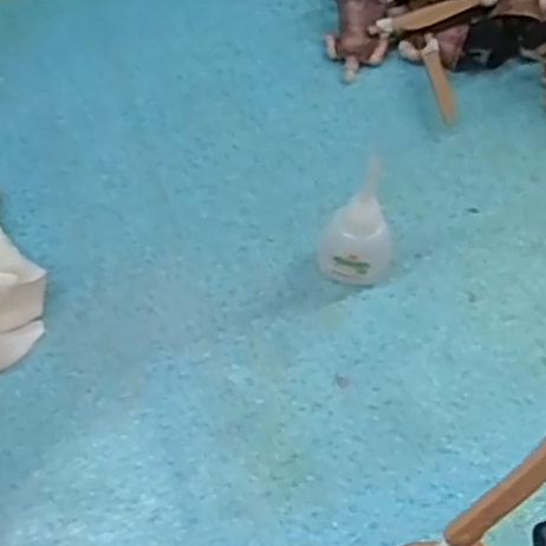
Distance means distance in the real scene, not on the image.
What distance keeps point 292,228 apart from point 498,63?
15.7 centimetres

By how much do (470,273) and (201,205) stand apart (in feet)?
0.48

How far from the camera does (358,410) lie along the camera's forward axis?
1.217 feet

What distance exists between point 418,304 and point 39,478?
0.20 m

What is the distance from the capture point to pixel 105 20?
18.10 inches

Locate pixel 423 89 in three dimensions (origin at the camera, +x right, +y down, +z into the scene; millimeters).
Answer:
(86, -105, 439)

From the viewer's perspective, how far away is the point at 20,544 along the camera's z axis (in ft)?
1.13

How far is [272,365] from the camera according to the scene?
0.38 m

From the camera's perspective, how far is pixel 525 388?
1.232 feet

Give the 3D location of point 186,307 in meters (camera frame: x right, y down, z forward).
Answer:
(-0.045, 0.018, 0.394)

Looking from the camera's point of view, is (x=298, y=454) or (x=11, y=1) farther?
(x=11, y=1)

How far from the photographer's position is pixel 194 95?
44.2cm

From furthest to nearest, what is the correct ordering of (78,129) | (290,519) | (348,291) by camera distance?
1. (78,129)
2. (348,291)
3. (290,519)

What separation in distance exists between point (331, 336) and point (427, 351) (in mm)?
48

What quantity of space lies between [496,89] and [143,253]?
22.3cm

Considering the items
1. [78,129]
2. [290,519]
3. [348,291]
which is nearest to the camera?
[290,519]

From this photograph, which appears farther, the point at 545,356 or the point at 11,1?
the point at 11,1

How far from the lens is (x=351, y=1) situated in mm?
439

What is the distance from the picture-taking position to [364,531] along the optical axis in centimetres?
34.9

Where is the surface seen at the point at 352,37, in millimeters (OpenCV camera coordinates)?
(45, -135, 437)

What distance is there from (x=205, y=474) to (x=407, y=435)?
0.321 ft

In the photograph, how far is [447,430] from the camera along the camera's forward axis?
1.206ft

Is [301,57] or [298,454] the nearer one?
[298,454]
